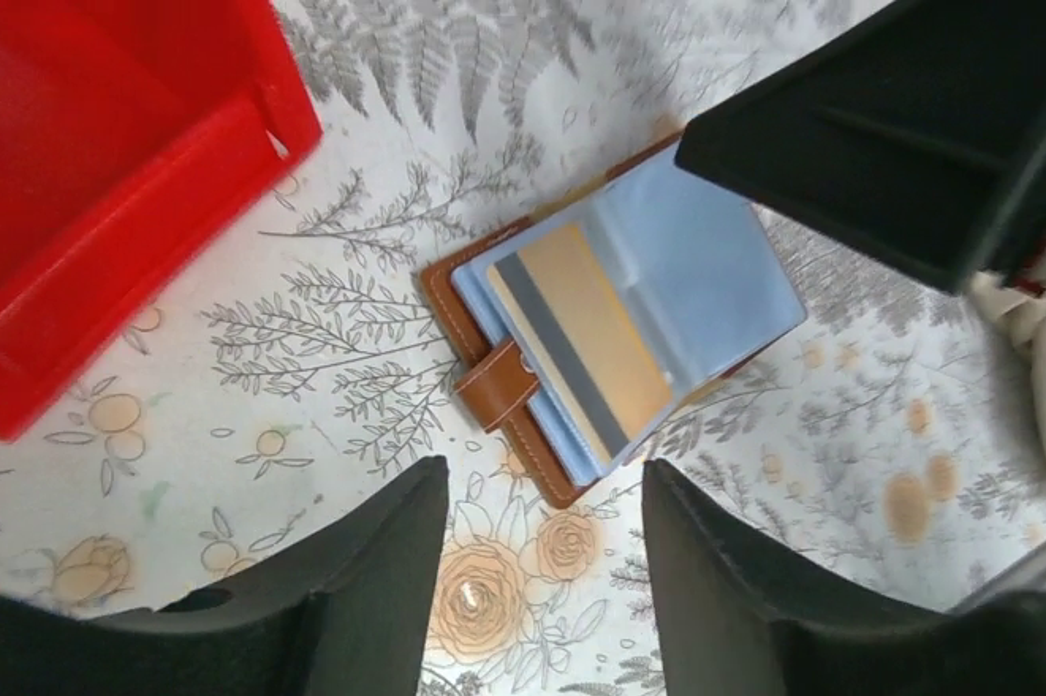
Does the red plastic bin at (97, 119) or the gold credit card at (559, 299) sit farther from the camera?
the gold credit card
